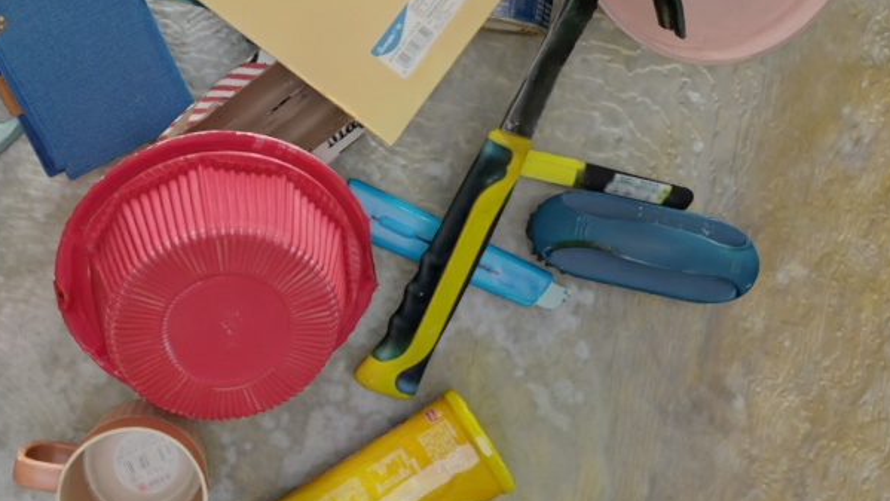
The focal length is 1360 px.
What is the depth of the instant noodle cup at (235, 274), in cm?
79.3
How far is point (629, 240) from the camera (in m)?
0.809
